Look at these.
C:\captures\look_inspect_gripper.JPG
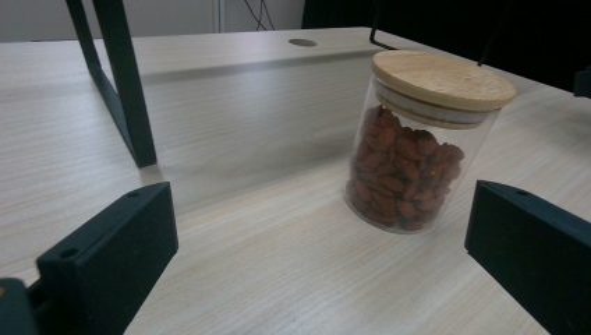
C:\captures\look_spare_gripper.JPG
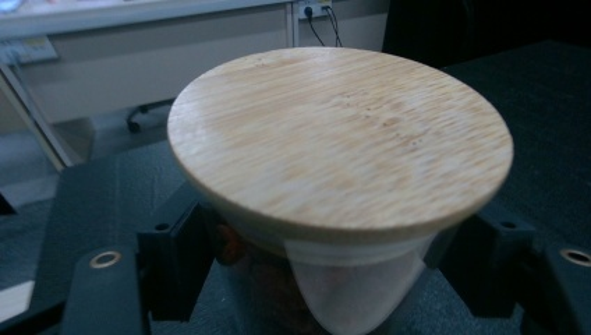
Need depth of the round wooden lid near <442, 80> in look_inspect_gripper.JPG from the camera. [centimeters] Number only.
16.8
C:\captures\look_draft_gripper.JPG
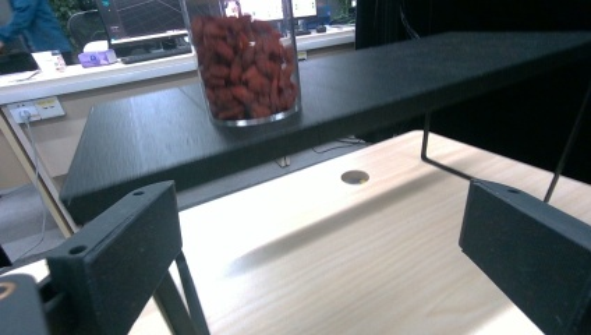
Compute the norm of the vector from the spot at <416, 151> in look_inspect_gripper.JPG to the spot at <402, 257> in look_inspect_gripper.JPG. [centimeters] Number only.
6.9
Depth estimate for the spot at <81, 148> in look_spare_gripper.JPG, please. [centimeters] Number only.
158.3
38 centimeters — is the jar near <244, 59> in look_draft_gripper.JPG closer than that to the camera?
Yep.
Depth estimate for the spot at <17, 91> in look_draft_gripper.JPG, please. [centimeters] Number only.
123.9
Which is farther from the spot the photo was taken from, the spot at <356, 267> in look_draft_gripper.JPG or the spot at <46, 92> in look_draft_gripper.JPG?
spot at <46, 92> in look_draft_gripper.JPG
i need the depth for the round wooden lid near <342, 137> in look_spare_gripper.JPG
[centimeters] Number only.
7.0
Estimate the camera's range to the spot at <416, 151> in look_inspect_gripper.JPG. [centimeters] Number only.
17.7
